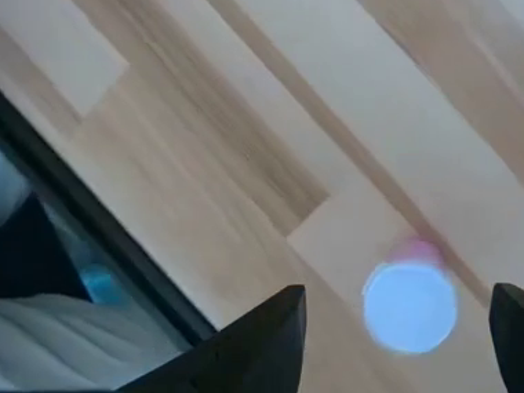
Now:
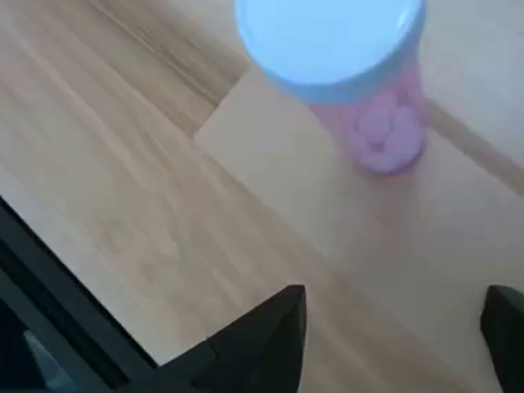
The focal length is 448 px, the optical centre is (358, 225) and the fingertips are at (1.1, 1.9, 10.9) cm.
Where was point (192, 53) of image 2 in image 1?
[286, 174]
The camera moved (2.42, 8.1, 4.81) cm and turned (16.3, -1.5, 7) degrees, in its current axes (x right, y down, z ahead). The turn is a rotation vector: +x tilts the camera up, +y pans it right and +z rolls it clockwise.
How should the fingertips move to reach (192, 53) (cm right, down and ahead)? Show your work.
Match in image 1: (286, 174)
Lens distortion: small
Corrected for the turn = (286, 174) rotated by (-16.3, 1.5, -7) degrees = (299, 311)
Shift in y = 311 - 53 = 258 px
Pixels from centre = 311 - 225 = 86 px
Depth = (focal length * move down - pixels from centre * move ahead) / shift = (448 * 8.1 - 86 * 4.81) / 258 = (3628.8 - 413.66) / 258 = 3215.14 / 258 = 12.5 cm
Right of the camera = (x - centre x) * depth / focal length = (192 - 358) * 12.5 / 448 = -4.6 cm
Down from the camera = (y - centre y) * depth / focal length = (53 - 225) * 12.5 / 448 = -4.8 cm
Offset = (right, down, depth) - fingertips = (-4.6, -4.8, 12.5) - (1.1, 1.9, 10.9) = (-5.7, -6.7, 1.6) cm
Is that point where the fingertips would close? no
